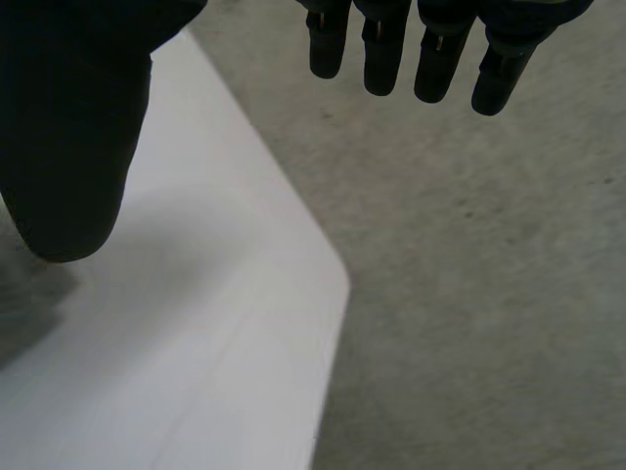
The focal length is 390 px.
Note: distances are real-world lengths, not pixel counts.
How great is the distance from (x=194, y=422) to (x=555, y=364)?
0.62 m

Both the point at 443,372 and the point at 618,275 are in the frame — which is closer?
the point at 618,275

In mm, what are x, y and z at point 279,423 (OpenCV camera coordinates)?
(-25, 160, 321)

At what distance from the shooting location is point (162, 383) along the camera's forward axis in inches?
9.71

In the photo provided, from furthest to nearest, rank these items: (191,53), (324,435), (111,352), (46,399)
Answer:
1. (324,435)
2. (191,53)
3. (111,352)
4. (46,399)

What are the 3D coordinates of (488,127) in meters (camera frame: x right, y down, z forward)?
(0.243, -0.141, 0.520)

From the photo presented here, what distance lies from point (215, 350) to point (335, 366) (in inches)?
19.06

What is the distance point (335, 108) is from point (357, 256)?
236 millimetres

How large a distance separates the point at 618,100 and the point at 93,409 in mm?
626

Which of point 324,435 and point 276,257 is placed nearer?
point 276,257

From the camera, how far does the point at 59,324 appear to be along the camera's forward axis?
0.21m

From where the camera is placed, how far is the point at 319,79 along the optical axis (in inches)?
21.32

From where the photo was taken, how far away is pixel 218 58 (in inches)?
22.05

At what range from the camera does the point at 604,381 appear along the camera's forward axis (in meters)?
0.63

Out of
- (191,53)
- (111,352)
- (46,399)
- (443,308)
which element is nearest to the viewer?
(46,399)

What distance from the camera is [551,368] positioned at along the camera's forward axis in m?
0.64

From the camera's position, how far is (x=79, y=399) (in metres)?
0.20

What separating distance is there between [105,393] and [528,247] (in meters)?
0.57

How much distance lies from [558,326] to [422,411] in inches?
11.55

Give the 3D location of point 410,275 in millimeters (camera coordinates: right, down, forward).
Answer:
(164, 71, 629)

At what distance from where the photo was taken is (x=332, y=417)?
2.601 feet

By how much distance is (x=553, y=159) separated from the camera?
1.696 feet

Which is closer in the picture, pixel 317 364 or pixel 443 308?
pixel 317 364
